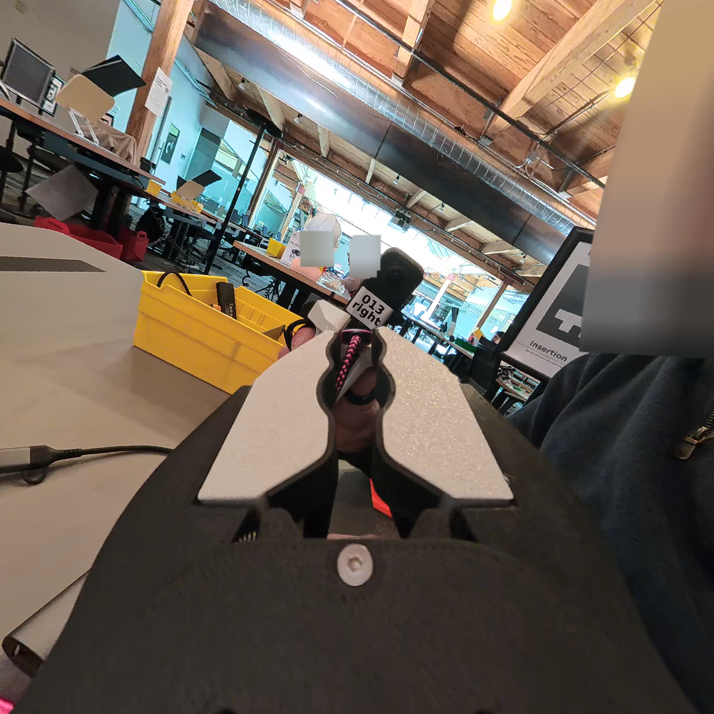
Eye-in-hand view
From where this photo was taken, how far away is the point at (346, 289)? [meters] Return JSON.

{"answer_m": 2.32}

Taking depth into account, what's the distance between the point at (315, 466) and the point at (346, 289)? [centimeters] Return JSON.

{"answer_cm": 232}

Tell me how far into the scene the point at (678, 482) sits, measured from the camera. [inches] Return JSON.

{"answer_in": 8}

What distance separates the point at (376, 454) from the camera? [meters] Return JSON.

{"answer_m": 0.07}

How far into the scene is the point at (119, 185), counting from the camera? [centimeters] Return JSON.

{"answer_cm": 251}

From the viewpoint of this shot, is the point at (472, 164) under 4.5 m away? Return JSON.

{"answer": true}

